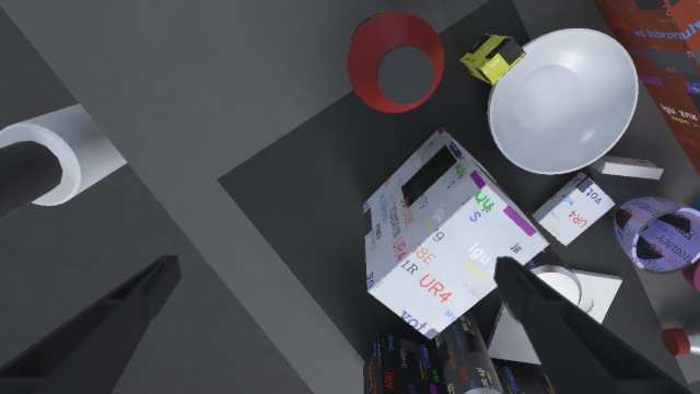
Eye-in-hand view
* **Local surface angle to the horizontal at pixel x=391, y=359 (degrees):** 90
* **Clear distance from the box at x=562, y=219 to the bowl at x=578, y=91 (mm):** 28
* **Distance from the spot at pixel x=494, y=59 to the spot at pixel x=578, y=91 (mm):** 134
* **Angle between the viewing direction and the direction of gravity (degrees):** 23
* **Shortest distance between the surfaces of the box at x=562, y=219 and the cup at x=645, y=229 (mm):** 12
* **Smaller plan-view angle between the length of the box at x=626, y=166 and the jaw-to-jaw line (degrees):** 6
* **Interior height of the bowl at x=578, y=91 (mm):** 35
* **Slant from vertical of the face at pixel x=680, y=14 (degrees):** 89
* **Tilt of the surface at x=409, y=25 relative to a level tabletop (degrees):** 65
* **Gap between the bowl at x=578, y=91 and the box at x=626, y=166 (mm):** 16
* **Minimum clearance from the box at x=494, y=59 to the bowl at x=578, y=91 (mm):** 6
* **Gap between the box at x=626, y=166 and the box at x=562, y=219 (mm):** 10
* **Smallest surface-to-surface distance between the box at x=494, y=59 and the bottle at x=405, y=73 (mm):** 43
